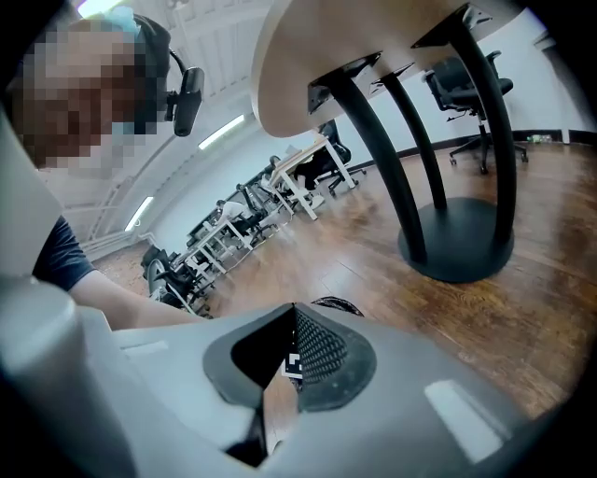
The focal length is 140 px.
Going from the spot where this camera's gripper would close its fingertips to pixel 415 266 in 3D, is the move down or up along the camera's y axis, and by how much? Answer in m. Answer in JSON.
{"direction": "down", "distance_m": 0.068}

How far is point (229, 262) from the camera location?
248.1 cm

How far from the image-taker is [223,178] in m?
3.158

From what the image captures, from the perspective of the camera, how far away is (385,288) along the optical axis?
18.69 inches

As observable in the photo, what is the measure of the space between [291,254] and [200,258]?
9.573ft

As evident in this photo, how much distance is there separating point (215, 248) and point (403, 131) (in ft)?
14.768

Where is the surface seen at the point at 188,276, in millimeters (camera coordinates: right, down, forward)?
(-1539, 591, 1692)

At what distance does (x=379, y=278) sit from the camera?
1.734 ft

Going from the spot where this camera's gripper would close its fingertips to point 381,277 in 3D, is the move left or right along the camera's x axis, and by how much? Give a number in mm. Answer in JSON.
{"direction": "right", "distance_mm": 363}

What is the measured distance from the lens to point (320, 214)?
1562 millimetres

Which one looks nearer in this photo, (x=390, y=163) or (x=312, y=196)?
(x=390, y=163)

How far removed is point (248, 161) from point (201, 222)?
2001 mm

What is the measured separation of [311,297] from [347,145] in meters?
2.223

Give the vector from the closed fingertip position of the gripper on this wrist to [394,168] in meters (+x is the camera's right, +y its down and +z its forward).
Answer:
(0.273, -0.235, 0.210)

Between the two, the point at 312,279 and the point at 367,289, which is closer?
the point at 367,289

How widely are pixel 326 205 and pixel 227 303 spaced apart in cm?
151.1

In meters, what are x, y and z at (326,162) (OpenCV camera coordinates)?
(0.353, -0.865, 1.548)

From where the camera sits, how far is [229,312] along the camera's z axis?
1034mm

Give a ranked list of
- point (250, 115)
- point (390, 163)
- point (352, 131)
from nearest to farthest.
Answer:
point (390, 163) → point (352, 131) → point (250, 115)

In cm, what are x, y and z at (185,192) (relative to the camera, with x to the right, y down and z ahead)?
(-279.2, -107.7, 292.2)

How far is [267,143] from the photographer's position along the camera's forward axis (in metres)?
3.205

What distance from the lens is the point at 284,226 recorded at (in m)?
2.082

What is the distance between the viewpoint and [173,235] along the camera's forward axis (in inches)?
120.29

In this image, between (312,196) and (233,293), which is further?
(312,196)

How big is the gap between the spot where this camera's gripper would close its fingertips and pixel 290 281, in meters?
0.834

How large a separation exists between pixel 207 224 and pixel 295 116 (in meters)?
2.089

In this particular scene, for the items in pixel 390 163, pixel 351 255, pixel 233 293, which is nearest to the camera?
pixel 390 163
